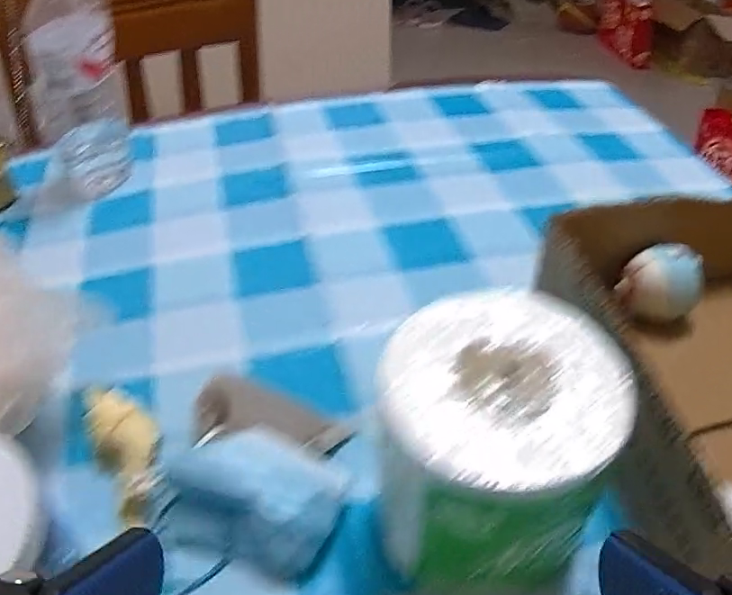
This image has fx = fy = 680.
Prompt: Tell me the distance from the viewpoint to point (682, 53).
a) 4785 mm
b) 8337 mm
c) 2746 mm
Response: c

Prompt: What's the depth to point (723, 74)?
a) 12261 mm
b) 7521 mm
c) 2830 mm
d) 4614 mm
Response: c

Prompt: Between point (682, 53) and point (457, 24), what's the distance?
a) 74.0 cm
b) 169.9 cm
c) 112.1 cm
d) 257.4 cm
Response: c

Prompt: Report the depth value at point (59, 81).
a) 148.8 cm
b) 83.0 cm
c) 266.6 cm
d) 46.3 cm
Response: d

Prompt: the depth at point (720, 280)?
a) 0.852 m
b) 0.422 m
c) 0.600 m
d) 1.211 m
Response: b

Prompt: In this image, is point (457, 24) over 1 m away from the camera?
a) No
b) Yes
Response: b

